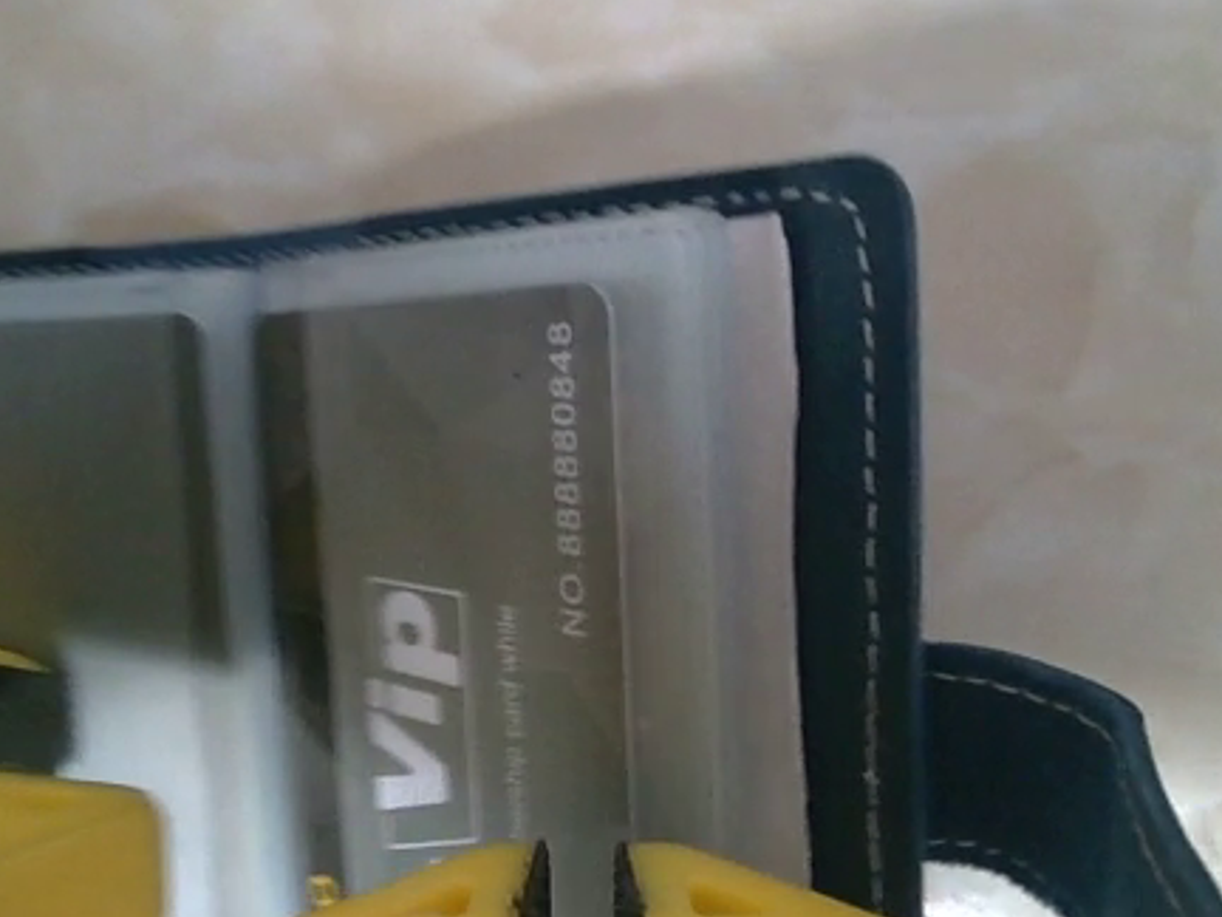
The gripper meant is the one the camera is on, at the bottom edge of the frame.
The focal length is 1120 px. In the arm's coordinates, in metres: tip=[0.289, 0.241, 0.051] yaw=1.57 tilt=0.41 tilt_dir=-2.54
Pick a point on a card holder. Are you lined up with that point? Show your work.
Card holder: pixel (233, 476)
Going straight down, the gripper lands at: (625, 813)
Offset right in the picture ≈ -0.047 m
Offset up in the picture ≈ 0.032 m
Picture right, in the arm's axes = (cos(yaw), sin(yaw)) = (cos(1.57), sin(1.57)) = (0.001, 1.000)
Picture up, in the arm's axes = (-sin(yaw), cos(yaw)) = (-1.000, 0.001)
Move = offset right × picture right + offset up × picture up = -0.047 × (0.001, 1.000) + 0.032 × (-1.000, 0.001) = (-0.032, -0.047) m
Goal = tip + move = (0.289, 0.241) + (-0.032, -0.047) = (0.257, 0.194) m
Length of the move = √((-0.032)² + (-0.047)²) = 0.057 m
Lined up (within 0.02 m)? 0.057 ≥ 0.02, so no
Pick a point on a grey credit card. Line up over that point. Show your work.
Grey credit card: pixel (442, 428)
Going straight down, the gripper lands at: (625, 813)
Offset right in the picture ≈ -0.019 m
Offset up in the picture ≈ 0.038 m
Picture right, in the arm's axes = (cos(yaw), sin(yaw)) = (cos(1.57), sin(1.57)) = (0.001, 1.000)
Picture up, in the arm's axes = (-sin(yaw), cos(yaw)) = (-1.000, 0.001)
Move = offset right × picture right + offset up × picture up = -0.019 × (0.001, 1.000) + 0.038 × (-1.000, 0.001) = (-0.038, -0.019) m
Goal = tip + move = (0.289, 0.241) + (-0.038, -0.019) = (0.251, 0.222) m
Length of the move = √((-0.038)² + (-0.019)²) = 0.042 m
Lined up to begin with (within 0.02 m)? 0.042 ≥ 0.02, so no
